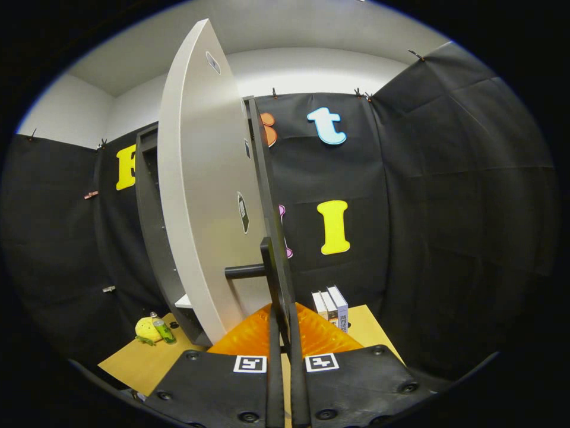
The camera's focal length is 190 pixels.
How far from the camera would you say point (303, 190) is? No need to be exact.
=> About 94 cm.
Give me the depth of the boxes @ (331, 306). No need to be exact.
=> About 51 cm.
Can you tell how far point (371, 91) is from the camera? No need to be exact.
=> About 94 cm.
